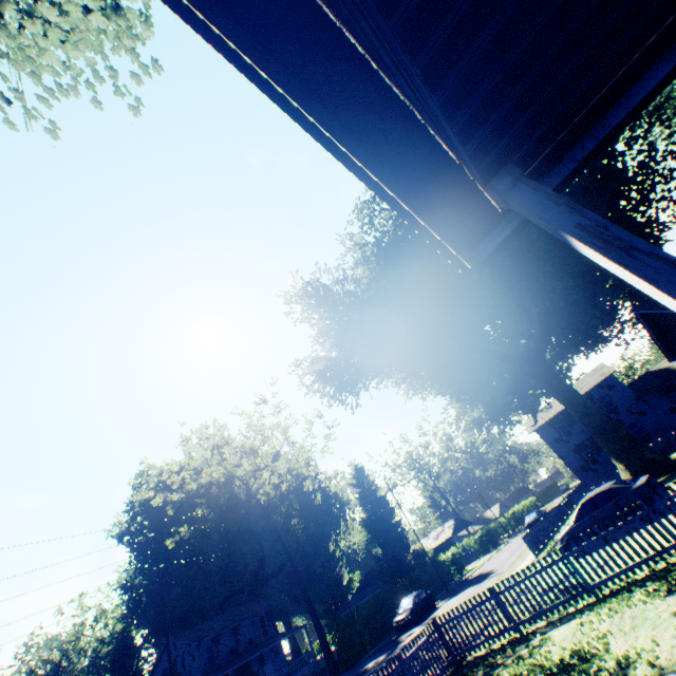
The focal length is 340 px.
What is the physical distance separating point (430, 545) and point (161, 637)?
45.9 meters

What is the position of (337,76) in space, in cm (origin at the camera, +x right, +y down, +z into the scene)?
(0, -180, 233)

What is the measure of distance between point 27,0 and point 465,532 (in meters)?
93.3

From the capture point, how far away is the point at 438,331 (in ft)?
84.0

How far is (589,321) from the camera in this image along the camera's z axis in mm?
22719

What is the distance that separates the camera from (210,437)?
53875 mm

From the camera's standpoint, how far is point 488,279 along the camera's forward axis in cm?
2050

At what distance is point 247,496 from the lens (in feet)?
109

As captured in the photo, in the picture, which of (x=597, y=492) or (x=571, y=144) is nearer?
(x=571, y=144)

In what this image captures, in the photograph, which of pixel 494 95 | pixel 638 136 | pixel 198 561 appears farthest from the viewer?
pixel 198 561

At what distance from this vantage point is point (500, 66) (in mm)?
2059

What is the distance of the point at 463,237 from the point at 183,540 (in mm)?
69474

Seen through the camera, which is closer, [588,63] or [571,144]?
[588,63]

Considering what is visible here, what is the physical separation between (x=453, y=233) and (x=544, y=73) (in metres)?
1.23

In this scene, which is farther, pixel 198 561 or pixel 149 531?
pixel 198 561

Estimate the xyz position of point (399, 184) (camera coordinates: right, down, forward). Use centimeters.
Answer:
(49, -122, 268)

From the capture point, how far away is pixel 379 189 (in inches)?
110

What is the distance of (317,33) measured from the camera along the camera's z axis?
2.19m

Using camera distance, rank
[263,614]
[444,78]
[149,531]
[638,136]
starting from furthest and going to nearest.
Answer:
[149,531]
[263,614]
[638,136]
[444,78]

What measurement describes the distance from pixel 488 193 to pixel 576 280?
92.1 ft

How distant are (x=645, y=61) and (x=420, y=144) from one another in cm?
179

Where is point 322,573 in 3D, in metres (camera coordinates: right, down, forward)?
(-2.89, 44.39, 63.84)

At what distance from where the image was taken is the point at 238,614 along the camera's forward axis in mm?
41906
